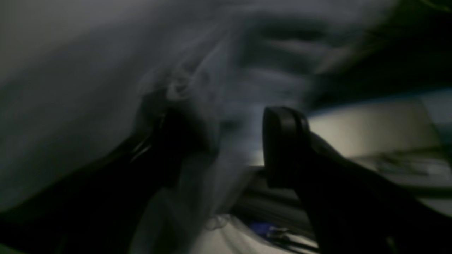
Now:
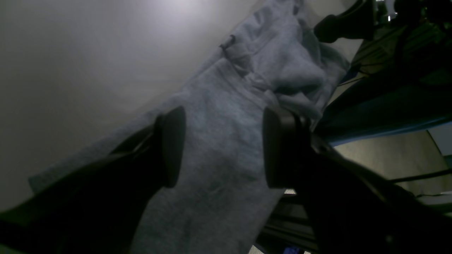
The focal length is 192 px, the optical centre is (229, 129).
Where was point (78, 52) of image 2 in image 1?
out of view
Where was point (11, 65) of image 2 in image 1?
out of view
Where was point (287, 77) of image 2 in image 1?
[267, 15]
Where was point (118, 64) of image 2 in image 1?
out of view
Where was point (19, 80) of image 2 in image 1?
out of view
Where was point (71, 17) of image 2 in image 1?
out of view
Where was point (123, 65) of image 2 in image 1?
out of view
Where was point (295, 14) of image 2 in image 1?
out of view
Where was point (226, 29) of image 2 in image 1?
out of view
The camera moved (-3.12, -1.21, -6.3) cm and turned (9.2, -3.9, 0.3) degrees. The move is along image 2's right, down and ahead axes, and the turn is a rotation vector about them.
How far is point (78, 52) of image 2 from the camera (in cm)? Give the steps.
In image 1: out of view, so can't triangulate
Depth by eye ≈ 19.3 cm
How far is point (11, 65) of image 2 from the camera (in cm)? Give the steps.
In image 1: out of view, so can't triangulate
Depth by eye ≈ 16.7 cm
